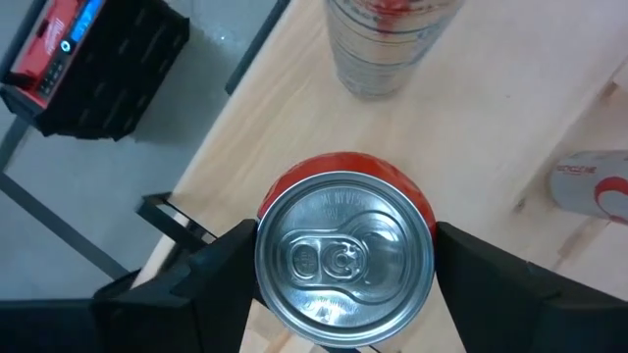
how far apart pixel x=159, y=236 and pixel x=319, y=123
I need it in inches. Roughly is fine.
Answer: 50
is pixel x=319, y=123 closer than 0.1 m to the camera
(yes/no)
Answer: no
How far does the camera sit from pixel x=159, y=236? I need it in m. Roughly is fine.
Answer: 1.28
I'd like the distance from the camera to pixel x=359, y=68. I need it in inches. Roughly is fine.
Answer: 6
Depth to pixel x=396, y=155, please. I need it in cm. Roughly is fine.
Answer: 21
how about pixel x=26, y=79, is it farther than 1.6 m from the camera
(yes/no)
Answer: no
